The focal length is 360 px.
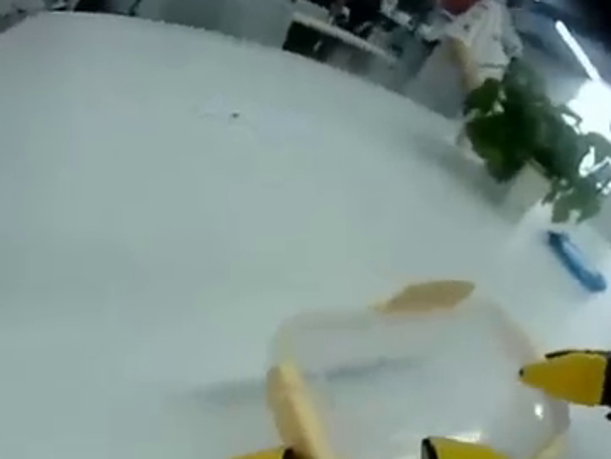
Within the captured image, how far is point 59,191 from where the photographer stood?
237 millimetres

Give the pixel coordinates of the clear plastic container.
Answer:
(402,390)

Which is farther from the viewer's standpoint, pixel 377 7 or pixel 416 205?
pixel 377 7

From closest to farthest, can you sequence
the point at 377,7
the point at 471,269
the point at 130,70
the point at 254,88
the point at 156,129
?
the point at 156,129, the point at 471,269, the point at 130,70, the point at 254,88, the point at 377,7

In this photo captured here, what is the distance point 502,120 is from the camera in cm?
62.5

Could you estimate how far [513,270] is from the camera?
0.460m

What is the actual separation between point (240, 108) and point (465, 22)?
4.118 feet

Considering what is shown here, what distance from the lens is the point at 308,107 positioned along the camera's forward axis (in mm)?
615

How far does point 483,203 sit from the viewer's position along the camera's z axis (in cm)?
64.2

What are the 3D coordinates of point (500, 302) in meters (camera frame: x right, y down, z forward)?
(0.227, 0.082, 0.369)

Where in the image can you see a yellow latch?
(427,294)

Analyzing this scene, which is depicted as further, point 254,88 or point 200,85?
point 254,88

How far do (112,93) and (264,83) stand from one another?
311 mm

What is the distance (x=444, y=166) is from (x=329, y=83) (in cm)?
36.2

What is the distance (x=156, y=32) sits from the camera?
70.6cm

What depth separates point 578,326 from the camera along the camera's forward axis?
42.7 centimetres

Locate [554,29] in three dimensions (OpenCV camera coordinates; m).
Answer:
(3.152, -2.923, 3.458)

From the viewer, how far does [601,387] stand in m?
0.129

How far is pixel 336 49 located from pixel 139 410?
328.1cm
